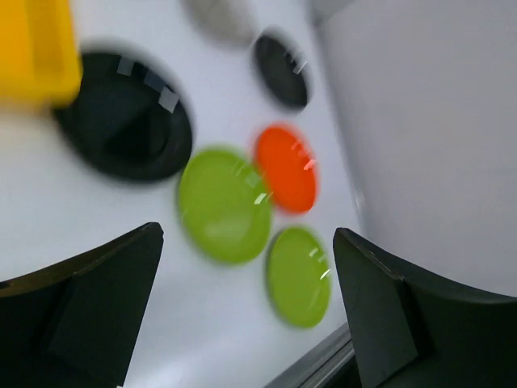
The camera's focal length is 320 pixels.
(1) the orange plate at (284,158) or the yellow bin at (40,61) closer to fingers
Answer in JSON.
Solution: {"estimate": "yellow bin"}
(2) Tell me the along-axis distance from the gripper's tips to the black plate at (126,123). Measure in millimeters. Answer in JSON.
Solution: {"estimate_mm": 184}
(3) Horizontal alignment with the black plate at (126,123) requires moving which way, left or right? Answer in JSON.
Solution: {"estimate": "left"}
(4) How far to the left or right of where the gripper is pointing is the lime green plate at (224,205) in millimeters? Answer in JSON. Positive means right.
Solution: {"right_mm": -38}
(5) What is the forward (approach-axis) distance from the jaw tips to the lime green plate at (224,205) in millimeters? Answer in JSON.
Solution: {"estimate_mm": 167}
